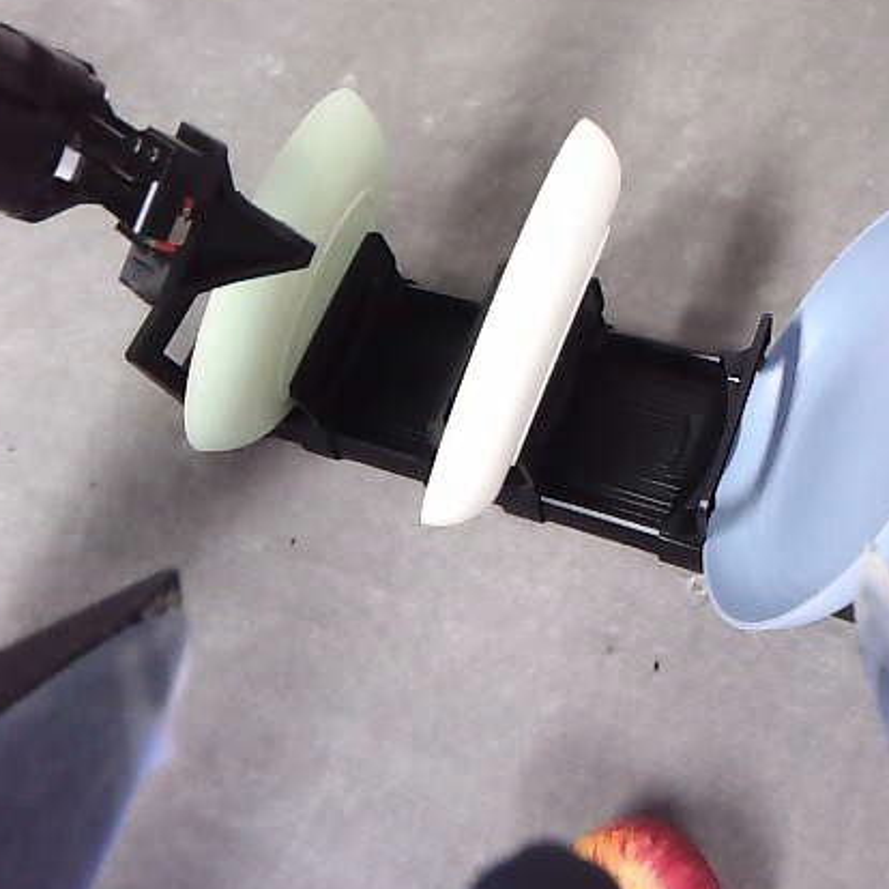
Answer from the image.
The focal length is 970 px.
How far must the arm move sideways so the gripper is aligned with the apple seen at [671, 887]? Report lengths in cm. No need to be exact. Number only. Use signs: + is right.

5

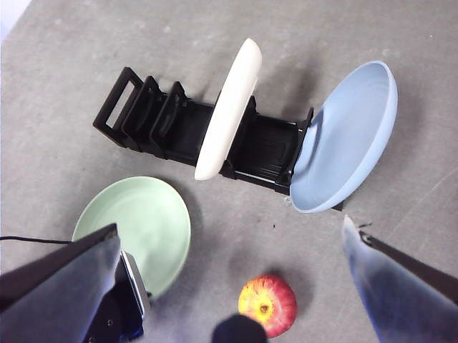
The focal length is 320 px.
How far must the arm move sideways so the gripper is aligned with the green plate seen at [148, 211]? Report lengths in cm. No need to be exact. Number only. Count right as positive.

-14

